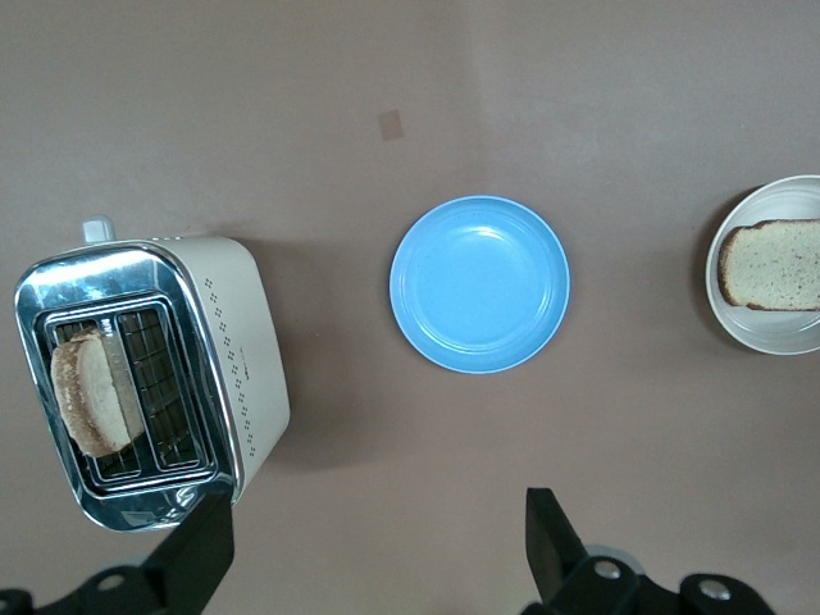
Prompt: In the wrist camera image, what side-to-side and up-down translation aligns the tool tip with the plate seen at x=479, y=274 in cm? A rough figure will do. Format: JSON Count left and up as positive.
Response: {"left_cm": -8, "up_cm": 7}

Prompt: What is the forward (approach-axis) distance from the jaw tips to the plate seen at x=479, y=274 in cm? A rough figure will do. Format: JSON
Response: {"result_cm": 41}

